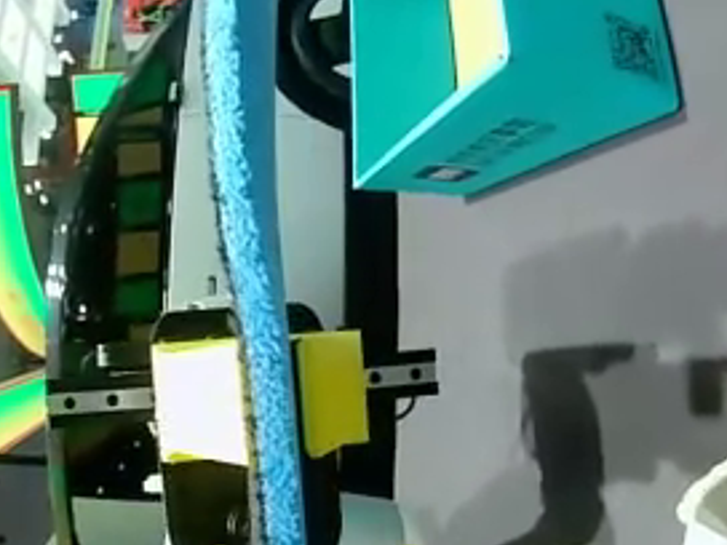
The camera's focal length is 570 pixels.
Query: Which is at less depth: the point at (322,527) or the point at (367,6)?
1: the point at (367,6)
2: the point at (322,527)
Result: 2
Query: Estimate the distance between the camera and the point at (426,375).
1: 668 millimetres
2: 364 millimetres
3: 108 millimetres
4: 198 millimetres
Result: 4
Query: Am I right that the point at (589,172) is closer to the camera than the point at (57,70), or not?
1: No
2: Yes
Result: 2
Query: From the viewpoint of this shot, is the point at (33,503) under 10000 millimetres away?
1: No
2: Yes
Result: 2
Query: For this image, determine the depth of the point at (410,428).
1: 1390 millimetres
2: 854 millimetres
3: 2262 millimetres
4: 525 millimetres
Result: 2
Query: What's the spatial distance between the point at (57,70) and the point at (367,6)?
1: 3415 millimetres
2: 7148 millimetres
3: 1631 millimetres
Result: 2
